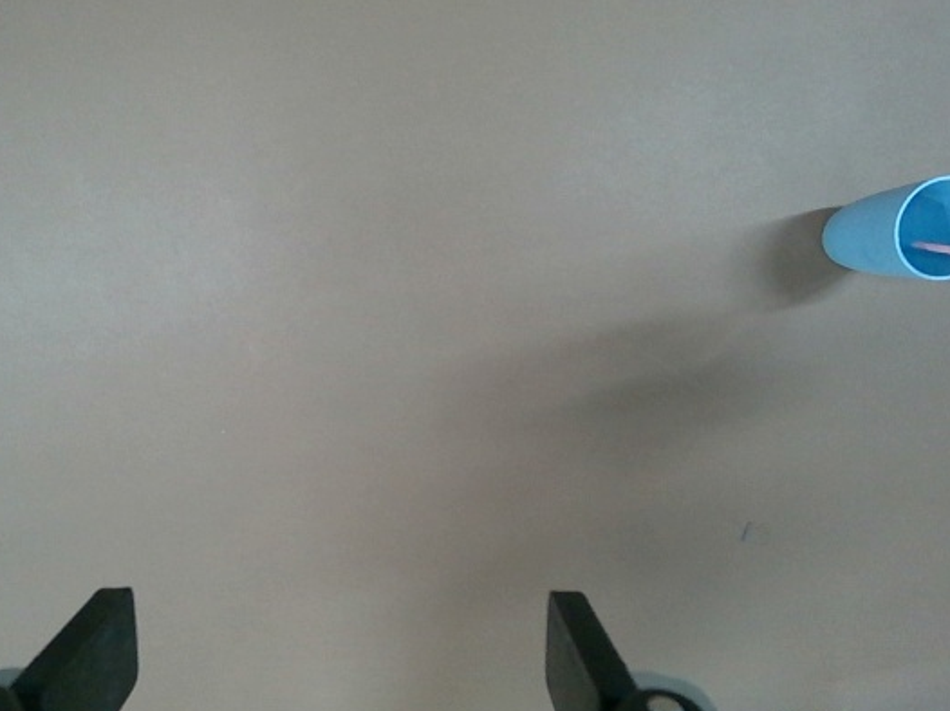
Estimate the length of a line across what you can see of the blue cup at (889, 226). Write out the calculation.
True span ≈ 6.4 cm
Opposite edges: (889, 192), (889, 275)
Span in pixels = 275 - 192 = 83 px
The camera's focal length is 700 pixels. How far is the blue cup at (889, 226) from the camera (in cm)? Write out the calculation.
Depth = focal length × true span / span in pixels = 700 × 6.4 / 83 = 54.0 cm
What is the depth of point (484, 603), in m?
0.663
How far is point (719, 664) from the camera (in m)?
0.681
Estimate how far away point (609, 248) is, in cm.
61.8
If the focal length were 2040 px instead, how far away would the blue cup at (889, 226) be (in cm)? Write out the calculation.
Depth = focal length × true span / span in pixels = 2040 × 6.4 / 83 = 157.3 cm
